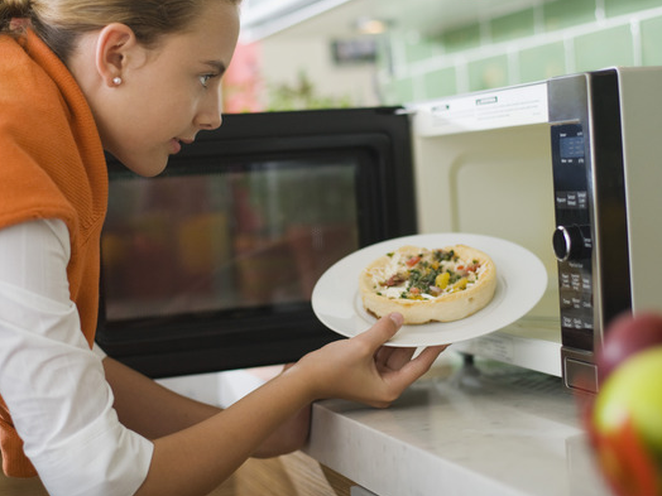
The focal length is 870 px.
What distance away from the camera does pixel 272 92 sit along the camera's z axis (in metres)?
1.99

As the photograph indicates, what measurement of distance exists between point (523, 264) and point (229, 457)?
377 mm

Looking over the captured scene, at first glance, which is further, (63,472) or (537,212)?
(537,212)

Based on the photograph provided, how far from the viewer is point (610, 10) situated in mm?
1310

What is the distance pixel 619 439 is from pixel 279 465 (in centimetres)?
78

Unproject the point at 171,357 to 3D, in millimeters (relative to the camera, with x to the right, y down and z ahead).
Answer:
(-196, 135, 1064)

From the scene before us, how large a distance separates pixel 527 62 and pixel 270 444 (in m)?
0.88

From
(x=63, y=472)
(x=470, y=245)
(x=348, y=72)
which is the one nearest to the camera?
(x=63, y=472)

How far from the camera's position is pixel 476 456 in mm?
683

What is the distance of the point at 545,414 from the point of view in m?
0.82

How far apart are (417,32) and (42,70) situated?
115 centimetres

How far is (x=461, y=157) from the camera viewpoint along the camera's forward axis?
114 cm

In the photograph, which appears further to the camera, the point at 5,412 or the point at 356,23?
the point at 356,23

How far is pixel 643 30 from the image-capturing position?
49.4 inches

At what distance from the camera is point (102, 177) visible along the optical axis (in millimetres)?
832

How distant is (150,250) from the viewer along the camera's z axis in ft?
3.69

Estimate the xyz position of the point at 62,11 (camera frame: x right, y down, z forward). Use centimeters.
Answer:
(-25, -22, 82)

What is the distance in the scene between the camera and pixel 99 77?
814 millimetres

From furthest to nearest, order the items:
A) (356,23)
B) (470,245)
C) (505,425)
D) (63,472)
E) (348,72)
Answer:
(348,72) → (356,23) → (470,245) → (505,425) → (63,472)

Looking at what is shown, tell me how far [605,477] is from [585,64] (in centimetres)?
110

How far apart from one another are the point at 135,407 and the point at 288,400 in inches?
11.3

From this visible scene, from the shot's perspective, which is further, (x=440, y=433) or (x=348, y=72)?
(x=348, y=72)

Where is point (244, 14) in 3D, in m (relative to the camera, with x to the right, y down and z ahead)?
(-0.17, -0.46, 1.70)
